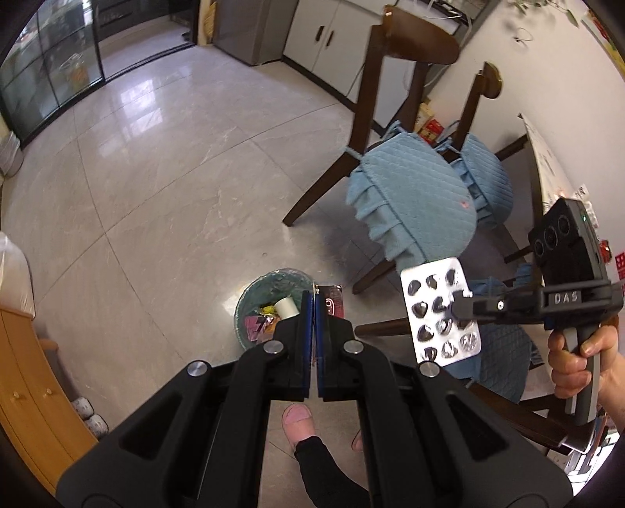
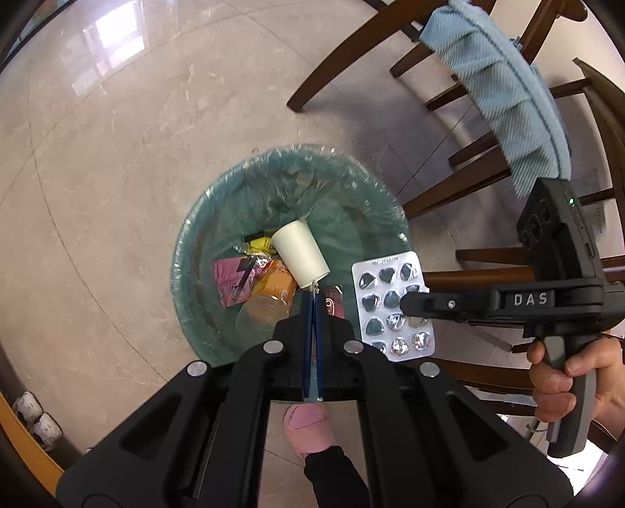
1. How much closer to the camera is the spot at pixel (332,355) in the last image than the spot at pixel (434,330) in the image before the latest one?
0.081 metres.
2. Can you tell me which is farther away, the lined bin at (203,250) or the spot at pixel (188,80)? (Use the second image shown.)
The spot at pixel (188,80).
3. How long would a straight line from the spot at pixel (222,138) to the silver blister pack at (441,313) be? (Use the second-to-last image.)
1.140 metres.
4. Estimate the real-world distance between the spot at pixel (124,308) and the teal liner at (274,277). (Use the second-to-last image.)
0.599 metres.
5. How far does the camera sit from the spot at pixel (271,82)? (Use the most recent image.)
0.502 metres.
